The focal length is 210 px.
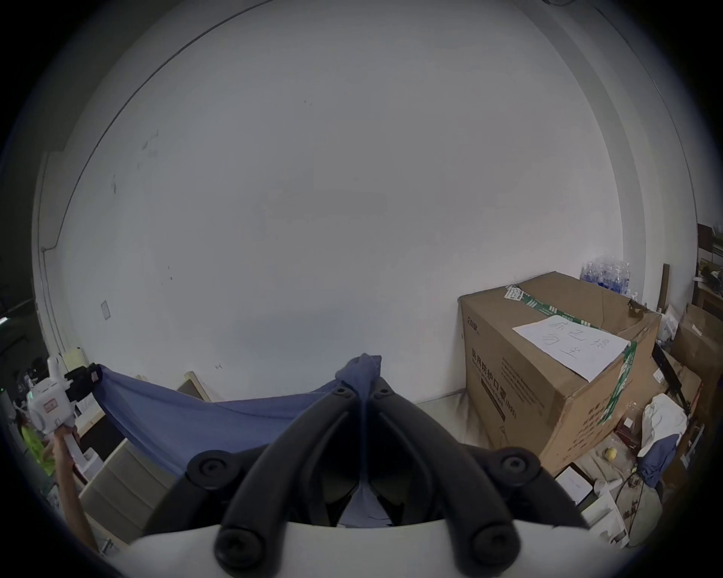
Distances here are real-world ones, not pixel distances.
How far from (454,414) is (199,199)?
1.550 m

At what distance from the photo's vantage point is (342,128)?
68.0 centimetres

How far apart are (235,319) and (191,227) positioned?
512mm

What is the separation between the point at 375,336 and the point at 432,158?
29.80 inches

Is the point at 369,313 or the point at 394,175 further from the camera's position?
the point at 369,313

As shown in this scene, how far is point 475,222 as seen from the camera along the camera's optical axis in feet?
2.459

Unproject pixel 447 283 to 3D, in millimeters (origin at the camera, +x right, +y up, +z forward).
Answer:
(346, 25, 817)

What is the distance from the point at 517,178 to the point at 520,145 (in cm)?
17.6

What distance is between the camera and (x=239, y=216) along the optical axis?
786 millimetres

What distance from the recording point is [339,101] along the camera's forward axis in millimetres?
645

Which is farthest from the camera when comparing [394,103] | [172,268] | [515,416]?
[172,268]

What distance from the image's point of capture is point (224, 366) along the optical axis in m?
0.997

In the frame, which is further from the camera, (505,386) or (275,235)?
(275,235)

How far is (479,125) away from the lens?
0.635 m

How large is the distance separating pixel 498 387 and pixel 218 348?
1.279 meters

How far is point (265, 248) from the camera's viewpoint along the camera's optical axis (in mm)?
817

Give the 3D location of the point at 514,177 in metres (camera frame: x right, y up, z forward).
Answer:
(0.658, 0.481, 0.681)

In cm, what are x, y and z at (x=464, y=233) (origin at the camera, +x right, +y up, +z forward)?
(40.6, 22.0, 76.4)

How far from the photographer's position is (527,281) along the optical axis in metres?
0.761

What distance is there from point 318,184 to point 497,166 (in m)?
0.742

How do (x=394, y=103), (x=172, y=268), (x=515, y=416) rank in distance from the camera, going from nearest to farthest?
(x=515, y=416) < (x=394, y=103) < (x=172, y=268)

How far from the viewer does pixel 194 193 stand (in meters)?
0.761
